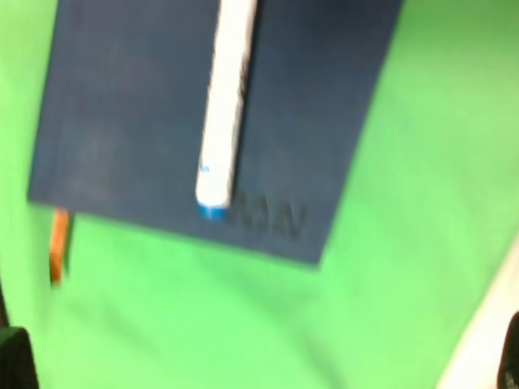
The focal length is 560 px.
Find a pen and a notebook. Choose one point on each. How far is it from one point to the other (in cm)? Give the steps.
Pen: pixel (225, 111), depth: about 26.4 cm
Notebook: pixel (128, 120), depth: about 28.0 cm
Offset across the image: about 4.9 cm
Depth offset = 28.0 - 26.4 = 1.6 cm
Distance = sqrt(offset across the image^2 + depth offset^2) = sqrt(4.9^2 + 1.6^2) = 5.2 cm
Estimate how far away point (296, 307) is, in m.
0.323
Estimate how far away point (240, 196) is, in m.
0.294
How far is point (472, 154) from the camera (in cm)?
29.7
